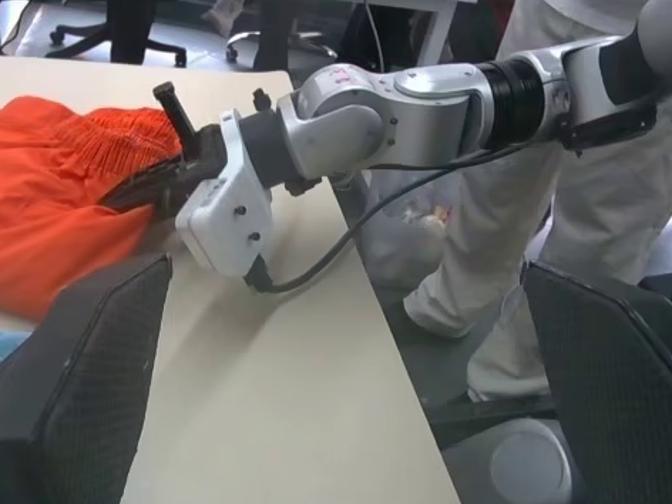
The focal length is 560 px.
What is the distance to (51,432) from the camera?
0.194 feet

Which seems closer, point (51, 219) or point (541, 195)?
point (51, 219)

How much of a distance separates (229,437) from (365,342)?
111 mm

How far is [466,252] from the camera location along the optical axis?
1020 mm

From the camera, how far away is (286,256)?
1.369 feet

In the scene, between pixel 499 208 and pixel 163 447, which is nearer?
pixel 163 447

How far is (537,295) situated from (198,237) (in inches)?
9.19

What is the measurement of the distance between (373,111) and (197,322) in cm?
17.1

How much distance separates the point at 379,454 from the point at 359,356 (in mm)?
68

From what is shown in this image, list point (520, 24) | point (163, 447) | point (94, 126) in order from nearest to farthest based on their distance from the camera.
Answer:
point (163, 447), point (94, 126), point (520, 24)

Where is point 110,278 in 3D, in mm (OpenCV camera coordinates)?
(-34, 4, 83)

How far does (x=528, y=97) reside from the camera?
0.378 m

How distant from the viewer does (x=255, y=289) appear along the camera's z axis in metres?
0.386

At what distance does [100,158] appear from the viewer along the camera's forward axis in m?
0.410

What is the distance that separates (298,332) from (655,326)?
0.303 metres

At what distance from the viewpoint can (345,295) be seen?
1.310ft

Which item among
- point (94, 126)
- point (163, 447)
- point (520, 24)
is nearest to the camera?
point (163, 447)

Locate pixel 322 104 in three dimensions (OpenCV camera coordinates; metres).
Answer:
(-0.008, -0.087, 0.332)

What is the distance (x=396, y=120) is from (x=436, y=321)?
81.9cm

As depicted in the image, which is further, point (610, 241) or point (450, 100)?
point (610, 241)

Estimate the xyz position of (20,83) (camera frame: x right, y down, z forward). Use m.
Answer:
(-0.336, -0.180, 0.575)

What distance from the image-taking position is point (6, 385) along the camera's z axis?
61 millimetres

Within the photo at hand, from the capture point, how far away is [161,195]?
0.370 metres
